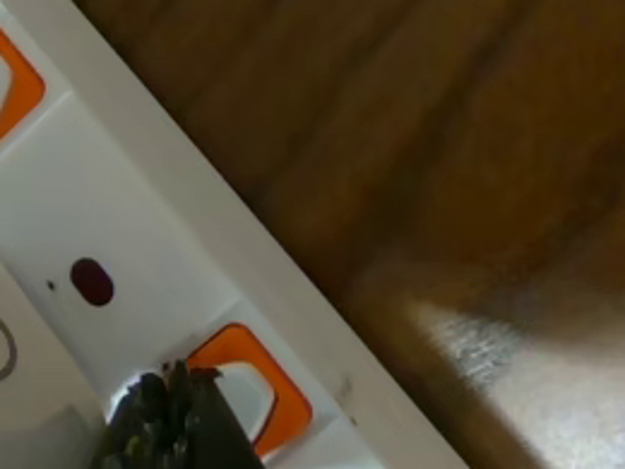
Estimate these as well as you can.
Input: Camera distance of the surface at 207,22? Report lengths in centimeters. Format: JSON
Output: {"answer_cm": 11.0}
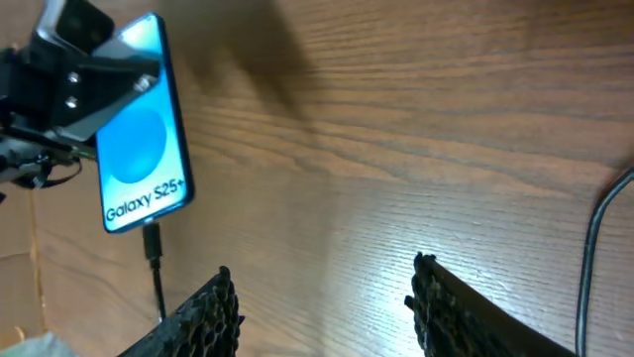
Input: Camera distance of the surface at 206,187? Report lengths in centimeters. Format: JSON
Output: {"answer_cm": 38.2}
